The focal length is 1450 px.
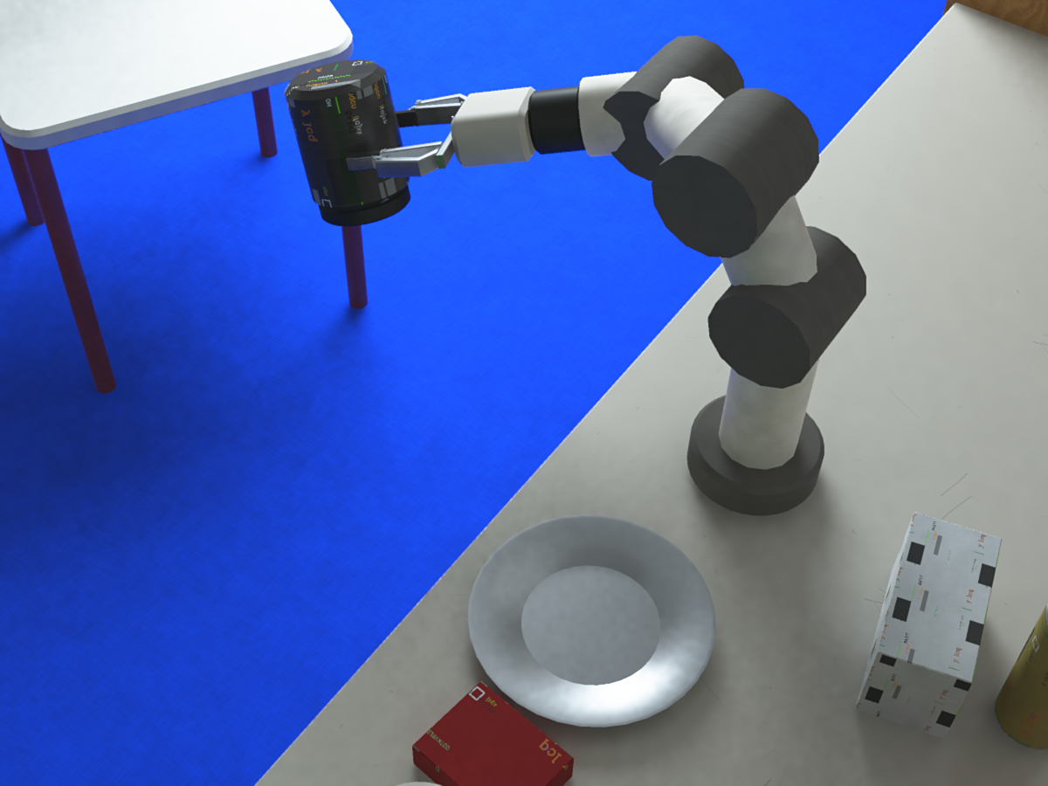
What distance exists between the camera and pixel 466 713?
3.293ft

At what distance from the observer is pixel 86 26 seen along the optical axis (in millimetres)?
1807

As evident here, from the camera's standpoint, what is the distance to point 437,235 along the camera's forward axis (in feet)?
7.355

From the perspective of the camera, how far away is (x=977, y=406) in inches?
48.61

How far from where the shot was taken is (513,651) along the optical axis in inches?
41.68

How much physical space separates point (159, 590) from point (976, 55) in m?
1.150

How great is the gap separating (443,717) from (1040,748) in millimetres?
421

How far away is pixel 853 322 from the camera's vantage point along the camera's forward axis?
1.297m

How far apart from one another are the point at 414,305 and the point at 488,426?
0.257m

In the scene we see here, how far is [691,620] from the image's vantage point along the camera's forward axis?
107.5cm

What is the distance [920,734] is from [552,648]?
0.884 ft

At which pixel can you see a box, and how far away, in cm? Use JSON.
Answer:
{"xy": [930, 625], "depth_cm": 99.7}

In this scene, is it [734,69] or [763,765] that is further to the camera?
[734,69]

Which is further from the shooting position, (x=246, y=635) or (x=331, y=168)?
(x=246, y=635)

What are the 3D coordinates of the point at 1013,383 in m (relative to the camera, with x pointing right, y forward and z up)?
(0.423, 1.253, 0.008)

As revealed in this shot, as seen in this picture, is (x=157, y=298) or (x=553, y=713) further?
(x=157, y=298)

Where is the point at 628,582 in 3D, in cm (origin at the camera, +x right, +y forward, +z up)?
(8.0, 110.6, -14.4)

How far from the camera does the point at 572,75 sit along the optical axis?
251.4 centimetres
